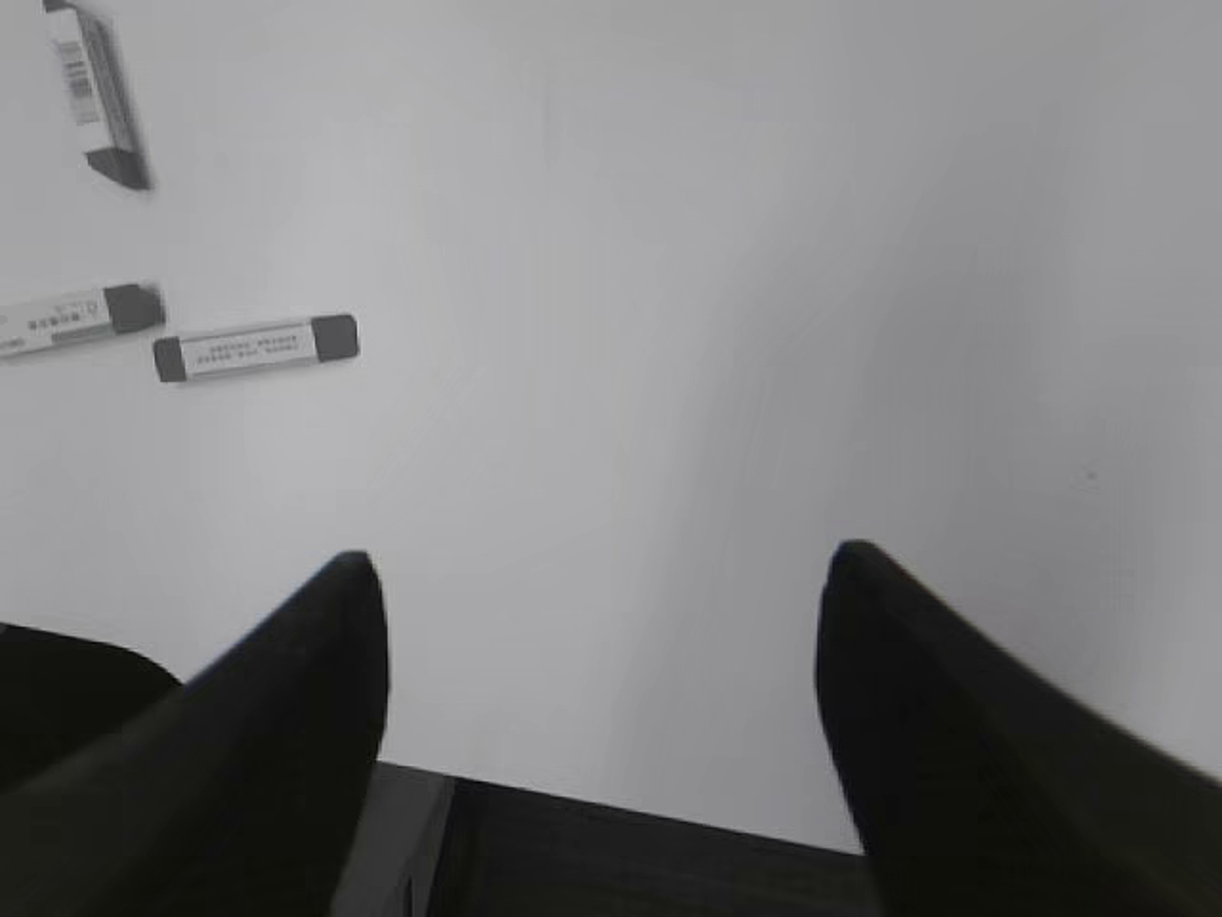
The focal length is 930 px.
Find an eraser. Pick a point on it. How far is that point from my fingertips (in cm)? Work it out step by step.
Where the fingertips would meet: pixel (605, 619), depth ~ 12.1 cm
Eraser: pixel (325, 339), depth ~ 31.7 cm
Ahead = object depth - fingertip depth = 31.7 - 12.1 = 19.6 cm
Right of the fingertips ~ -9.6 cm
Down from the fingertips ~ -5.4 cm
Distance = sqrt(ahead**2 + right**2 + down**2) = sqrt(19.6**2 + (-9.6)**2 + (-5.4)**2) = 22.5 cm
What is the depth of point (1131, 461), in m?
0.333
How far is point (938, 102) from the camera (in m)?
0.316
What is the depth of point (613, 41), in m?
0.311
